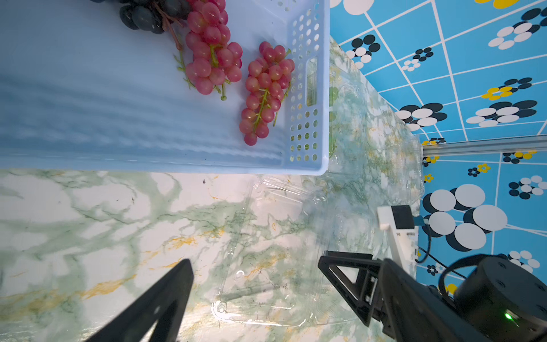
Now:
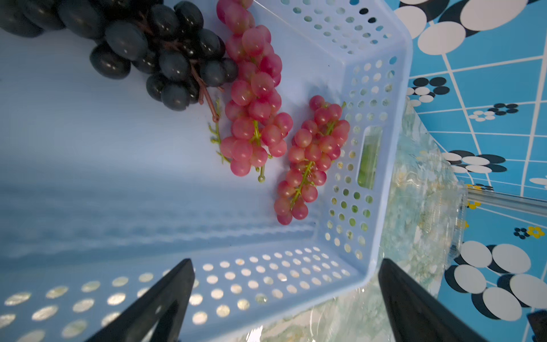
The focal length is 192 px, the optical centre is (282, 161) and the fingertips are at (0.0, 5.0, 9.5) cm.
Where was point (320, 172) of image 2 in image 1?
[275, 99]
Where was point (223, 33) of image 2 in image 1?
out of view
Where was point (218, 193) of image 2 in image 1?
[189, 113]
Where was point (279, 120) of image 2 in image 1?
[231, 46]
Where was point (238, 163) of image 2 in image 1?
[201, 80]
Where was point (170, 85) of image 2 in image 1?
[138, 6]
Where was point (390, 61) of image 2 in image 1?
[315, 7]
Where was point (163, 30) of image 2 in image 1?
out of view
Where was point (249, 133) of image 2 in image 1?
[206, 53]
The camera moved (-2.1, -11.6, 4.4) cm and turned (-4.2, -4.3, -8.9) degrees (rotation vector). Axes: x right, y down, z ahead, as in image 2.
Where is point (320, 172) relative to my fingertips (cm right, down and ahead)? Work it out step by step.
In image 1: (275, 99)
Lens distortion: small
Without the rotation = (275, 99) rotated by (4.2, 4.3, 8.9) degrees = (300, 84)
Disparity in y = 84 - 172 = -88 px
Pixels from centre = 84 - 161 = -77 px
Depth = (focal length * move down - pixels from centre * move ahead) / disparity = (192 * (-11.6) - (-77) * 4.4) / (-88) = (-2227.2 - (-338.8)) / (-88) = -1888.4 / (-88) = 21.5 cm
Right of the camera = (x - centre x) * depth / focal length = (320 - 282) * 21.5 / 192 = 4.3 cm
Down from the camera = (y - centre y) * depth / focal length = (172 - 161) * 21.5 / 192 = 1.2 cm
Offset = (right, down, depth) - fingertips = (4.3, 1.2, 21.5) - (0.0, 5.0, 9.5) = (4.3, -3.8, 12.0) cm
Between the fingers? no
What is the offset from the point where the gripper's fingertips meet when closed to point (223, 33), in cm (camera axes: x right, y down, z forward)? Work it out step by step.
In image 1: out of view, so can't triangulate
Depth ≈ 17.6 cm
Right of the camera ≈ -5.5 cm
Down from the camera ≈ -11.0 cm
Offset = (right, down, depth) - fingertips = (-5.5, -11.0, 17.6) - (0.0, 5.0, 9.5) = (-5.5, -16.0, 8.1) cm
Between the fingers? no
